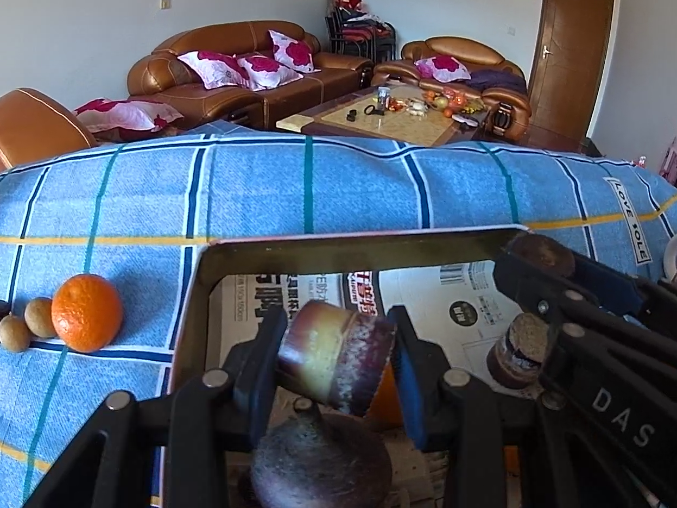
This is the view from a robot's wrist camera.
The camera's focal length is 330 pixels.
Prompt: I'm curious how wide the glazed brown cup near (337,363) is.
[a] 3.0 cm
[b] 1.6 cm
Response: a

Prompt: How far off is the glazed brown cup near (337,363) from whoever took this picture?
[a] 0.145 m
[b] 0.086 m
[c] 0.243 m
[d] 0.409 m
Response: b

